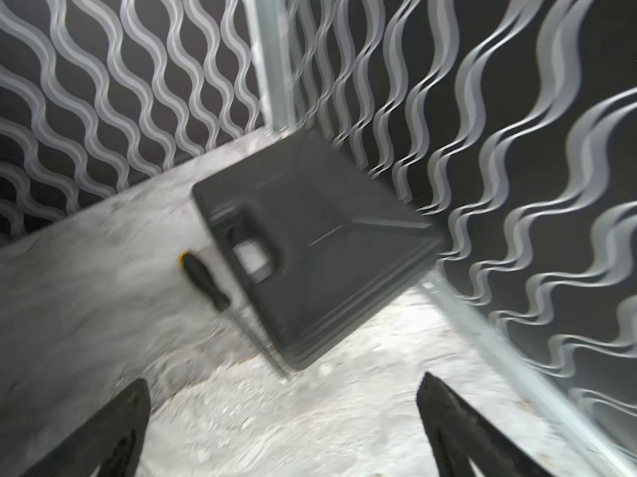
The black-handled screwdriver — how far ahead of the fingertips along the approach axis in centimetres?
20.1
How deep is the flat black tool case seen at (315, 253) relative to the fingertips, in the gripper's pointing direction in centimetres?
17.2
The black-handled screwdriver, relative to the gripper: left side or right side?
left
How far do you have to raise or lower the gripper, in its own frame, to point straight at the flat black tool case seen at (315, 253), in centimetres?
4.1 down
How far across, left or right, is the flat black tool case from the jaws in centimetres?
2.1 right
